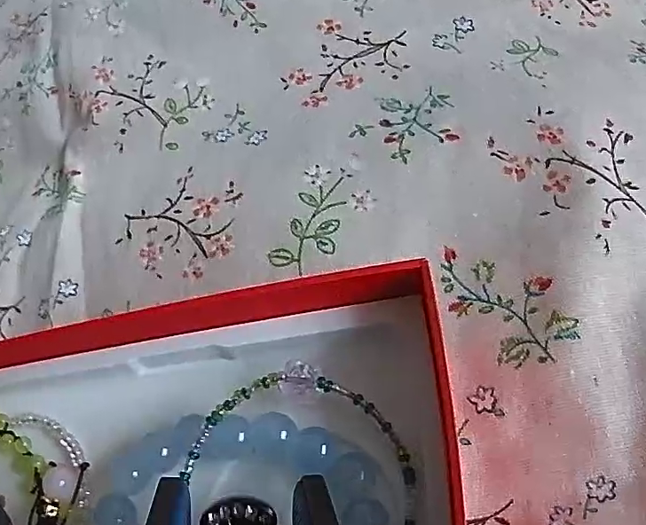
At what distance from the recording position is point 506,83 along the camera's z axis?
21.0 centimetres

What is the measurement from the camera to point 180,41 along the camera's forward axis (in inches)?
10.25

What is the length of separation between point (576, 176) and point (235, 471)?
151 millimetres

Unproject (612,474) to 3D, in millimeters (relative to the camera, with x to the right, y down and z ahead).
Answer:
(87, 57, 135)

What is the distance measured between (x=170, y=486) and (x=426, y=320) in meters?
0.07

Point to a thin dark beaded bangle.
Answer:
(329, 392)

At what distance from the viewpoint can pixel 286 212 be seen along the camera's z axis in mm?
207

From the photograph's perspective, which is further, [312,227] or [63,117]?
[63,117]

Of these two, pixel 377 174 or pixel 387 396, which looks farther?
pixel 377 174

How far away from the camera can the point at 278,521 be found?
12.1 cm

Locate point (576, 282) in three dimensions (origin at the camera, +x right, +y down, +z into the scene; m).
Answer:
(0.083, 0.004, 0.166)

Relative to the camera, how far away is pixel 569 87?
20.0 cm

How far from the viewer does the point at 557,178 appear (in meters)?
0.18

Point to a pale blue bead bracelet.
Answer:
[266, 440]

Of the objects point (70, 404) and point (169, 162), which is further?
point (169, 162)

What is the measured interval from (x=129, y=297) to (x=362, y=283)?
11.4 centimetres

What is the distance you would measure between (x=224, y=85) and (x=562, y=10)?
16.5 centimetres

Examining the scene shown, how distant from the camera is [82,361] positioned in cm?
15.3

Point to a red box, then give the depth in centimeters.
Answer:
[170,315], 14.2 centimeters

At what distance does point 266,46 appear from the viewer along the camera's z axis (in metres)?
0.25
